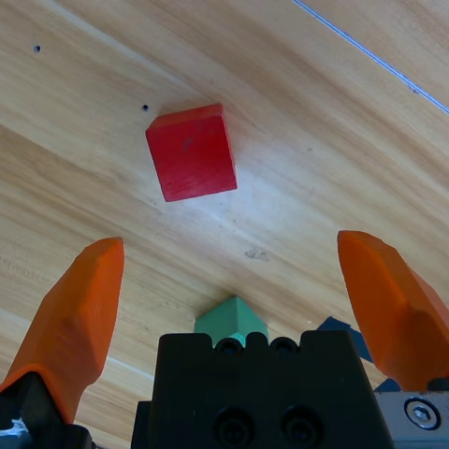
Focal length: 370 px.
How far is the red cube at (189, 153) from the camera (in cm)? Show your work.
True span: about 4.0 cm
Edge pixels: (152, 161), (230, 145)
Span in the image = sqrt((230 - 152)^2 + (161 - 145)^2) = 80 px
Depth = focal length * true span / span in the image = 370 * 4.0 / 80 = 18.5 cm
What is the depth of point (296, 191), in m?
0.237
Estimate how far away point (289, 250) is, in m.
0.256
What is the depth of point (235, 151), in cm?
22.7
